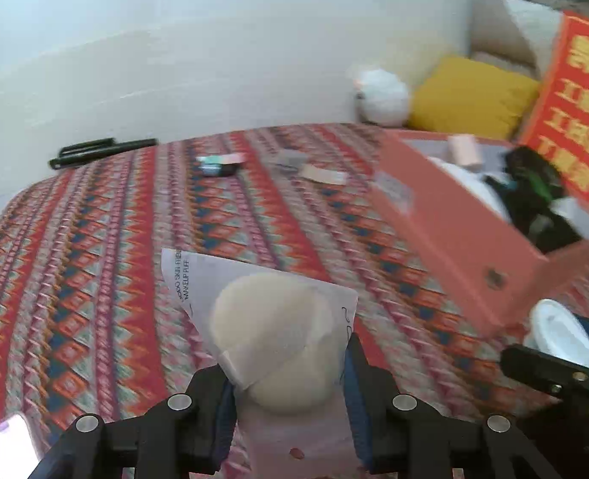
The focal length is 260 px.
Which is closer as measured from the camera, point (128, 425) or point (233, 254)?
point (128, 425)

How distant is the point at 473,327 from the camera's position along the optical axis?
0.805 ft

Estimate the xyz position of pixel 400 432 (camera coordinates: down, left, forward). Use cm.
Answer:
(5.5, -3.1, 5.8)

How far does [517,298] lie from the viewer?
0.199 meters

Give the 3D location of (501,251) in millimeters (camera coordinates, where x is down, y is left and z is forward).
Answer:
(10, -206, 210)

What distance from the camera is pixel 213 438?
5.9 cm

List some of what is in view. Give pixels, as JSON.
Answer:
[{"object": "clear packet", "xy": [272, 340]}, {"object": "phone", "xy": [12, 451]}, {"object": "pink box", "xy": [459, 224]}, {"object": "red sign", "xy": [583, 105]}]

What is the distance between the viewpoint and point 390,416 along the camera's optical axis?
0.064m

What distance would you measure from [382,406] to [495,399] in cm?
23.6

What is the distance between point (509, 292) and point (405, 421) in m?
0.235

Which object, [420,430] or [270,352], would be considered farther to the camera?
[270,352]

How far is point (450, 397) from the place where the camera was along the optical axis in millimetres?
190

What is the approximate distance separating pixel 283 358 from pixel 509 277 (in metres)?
0.246

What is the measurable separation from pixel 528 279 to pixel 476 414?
139mm

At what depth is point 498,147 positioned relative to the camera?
15.81 inches

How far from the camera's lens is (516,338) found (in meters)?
0.233

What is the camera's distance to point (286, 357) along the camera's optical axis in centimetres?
8.9

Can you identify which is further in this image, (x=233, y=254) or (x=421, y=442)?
(x=233, y=254)
